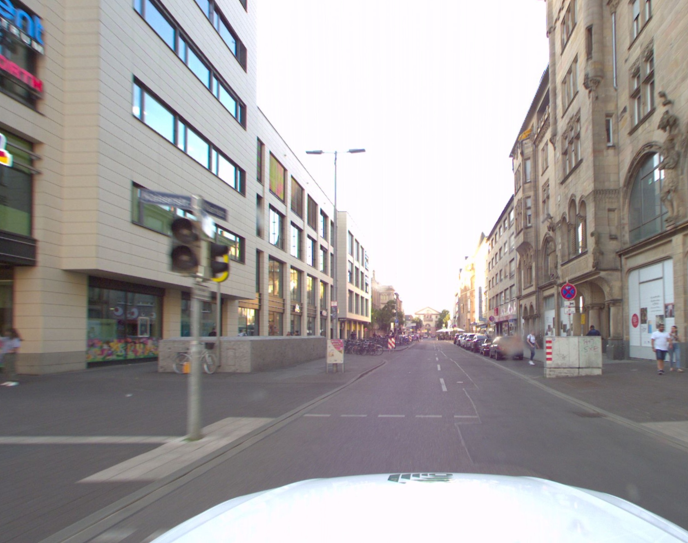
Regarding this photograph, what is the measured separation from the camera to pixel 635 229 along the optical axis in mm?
17114

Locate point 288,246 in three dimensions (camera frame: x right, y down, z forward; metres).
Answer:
(-4.78, -2.12, 39.52)

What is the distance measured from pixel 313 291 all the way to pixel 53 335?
109 feet

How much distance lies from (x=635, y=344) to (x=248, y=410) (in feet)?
56.7

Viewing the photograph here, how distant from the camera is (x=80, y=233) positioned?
16.7 m

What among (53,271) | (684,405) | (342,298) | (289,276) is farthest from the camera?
(342,298)

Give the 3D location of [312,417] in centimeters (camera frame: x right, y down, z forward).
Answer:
(-56, 278, 752)

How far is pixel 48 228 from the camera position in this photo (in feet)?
53.7

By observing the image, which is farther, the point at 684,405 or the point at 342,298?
the point at 342,298

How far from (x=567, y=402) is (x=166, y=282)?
17.7 metres

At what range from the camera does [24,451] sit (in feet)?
20.3

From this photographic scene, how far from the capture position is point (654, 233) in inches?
678

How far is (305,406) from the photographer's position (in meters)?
8.75

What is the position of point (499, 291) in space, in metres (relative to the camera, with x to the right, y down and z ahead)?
(21.43, 2.67, 51.55)

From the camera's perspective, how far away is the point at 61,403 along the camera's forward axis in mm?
10264

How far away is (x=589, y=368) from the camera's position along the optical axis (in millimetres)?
12194

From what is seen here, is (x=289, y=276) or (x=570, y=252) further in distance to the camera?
(x=289, y=276)

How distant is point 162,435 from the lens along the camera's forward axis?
6594 mm

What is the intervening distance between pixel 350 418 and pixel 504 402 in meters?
3.79

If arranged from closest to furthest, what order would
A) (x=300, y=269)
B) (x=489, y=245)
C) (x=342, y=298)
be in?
(x=300, y=269), (x=342, y=298), (x=489, y=245)

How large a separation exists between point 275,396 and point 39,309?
10.2 metres

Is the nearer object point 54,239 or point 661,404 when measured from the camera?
point 661,404

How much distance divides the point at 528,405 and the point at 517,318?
116 ft
